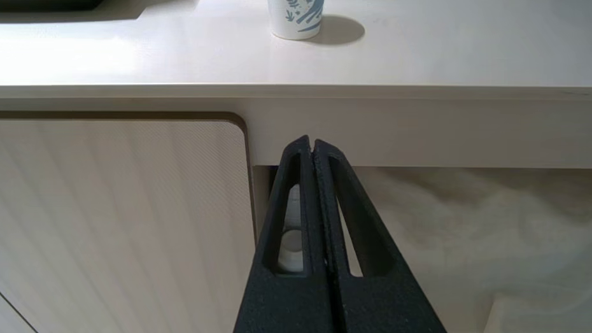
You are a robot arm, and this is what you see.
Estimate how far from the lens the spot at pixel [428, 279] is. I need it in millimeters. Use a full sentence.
The spot at pixel [428, 279] sits 706 mm from the camera.
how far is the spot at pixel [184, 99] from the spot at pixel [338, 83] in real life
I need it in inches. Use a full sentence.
Measured in 3D, the distance from the spot at pixel [338, 83] to the spot at pixel [184, 99] is 5.6 in.
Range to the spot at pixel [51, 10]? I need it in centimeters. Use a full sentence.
Looking through the camera, the spot at pixel [51, 10] is about 48.3 cm away.
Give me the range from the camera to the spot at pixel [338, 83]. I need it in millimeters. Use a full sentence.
The distance between the lens and the spot at pixel [338, 83] is 368 mm.
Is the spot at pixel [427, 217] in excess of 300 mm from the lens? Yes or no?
Yes.
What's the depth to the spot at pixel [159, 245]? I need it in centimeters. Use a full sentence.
The spot at pixel [159, 245] appears at a camera distance of 51.5 cm.
